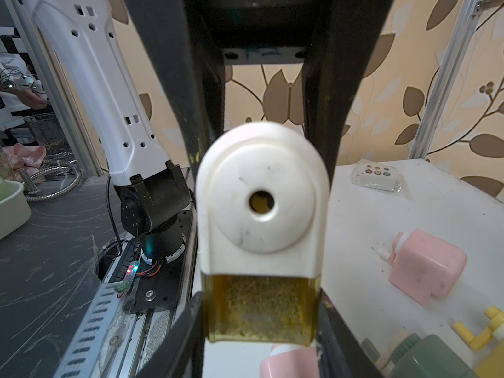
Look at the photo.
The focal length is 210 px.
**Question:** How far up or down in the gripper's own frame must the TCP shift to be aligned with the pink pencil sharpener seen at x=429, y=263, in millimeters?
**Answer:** down 117 mm

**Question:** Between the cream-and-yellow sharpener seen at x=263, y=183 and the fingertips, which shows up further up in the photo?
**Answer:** the cream-and-yellow sharpener seen at x=263, y=183

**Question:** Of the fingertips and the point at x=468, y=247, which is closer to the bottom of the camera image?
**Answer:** the fingertips

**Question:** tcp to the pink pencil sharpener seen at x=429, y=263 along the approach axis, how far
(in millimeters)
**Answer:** 142 mm

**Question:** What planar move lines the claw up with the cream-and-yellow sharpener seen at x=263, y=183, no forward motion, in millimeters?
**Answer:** right 0 mm / up 56 mm

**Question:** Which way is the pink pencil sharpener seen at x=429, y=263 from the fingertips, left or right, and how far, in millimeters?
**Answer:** right 215 mm

